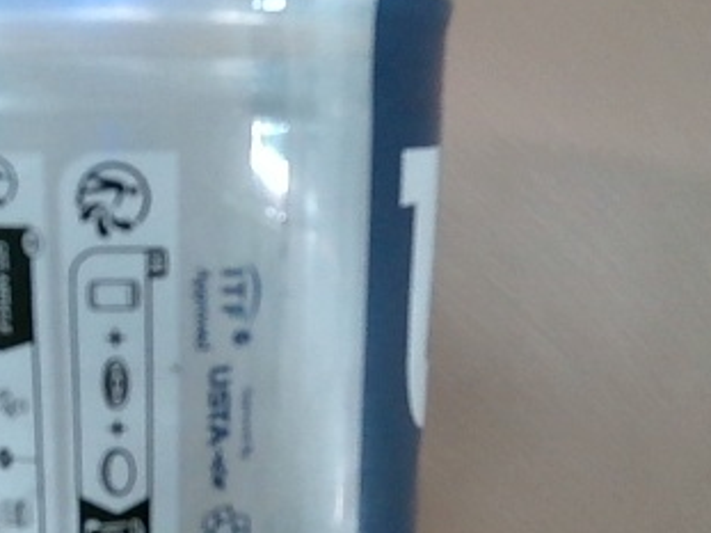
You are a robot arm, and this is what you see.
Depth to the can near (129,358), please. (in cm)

8.0

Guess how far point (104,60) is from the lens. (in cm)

7.7

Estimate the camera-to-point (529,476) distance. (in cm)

22.0

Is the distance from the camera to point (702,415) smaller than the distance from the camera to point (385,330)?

No.

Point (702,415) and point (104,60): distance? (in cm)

18.5

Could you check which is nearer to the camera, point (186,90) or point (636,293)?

point (186,90)

